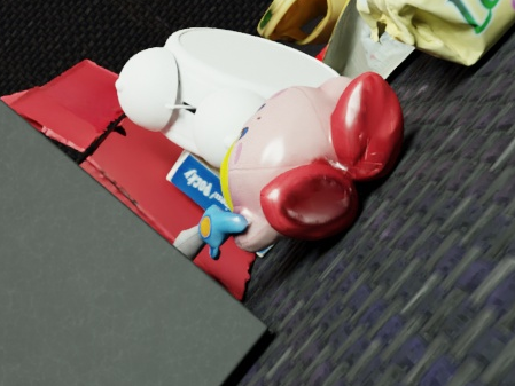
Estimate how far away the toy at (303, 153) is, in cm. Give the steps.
Opposite edges: (176, 246), (391, 87)
Actual size ≈ 14.7 cm
Size in pixels = sqrt((391 - 176)^2 + (246 - 87)^2) = 267 px
Focal length ≈ 1050 px
Depth = focal length * actual size / size in pixels = 1050 * 14.7 / 267 = 57.8 cm
